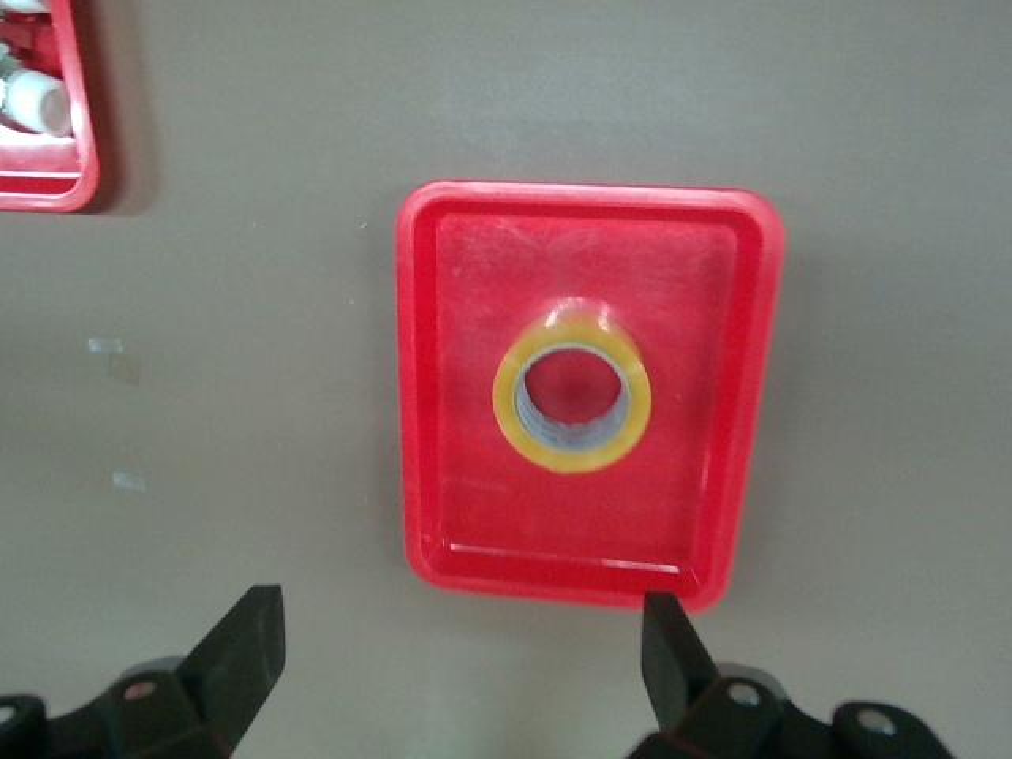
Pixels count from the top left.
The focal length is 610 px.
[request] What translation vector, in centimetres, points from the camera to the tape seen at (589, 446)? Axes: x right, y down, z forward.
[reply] (5.8, 4.7, 44.6)
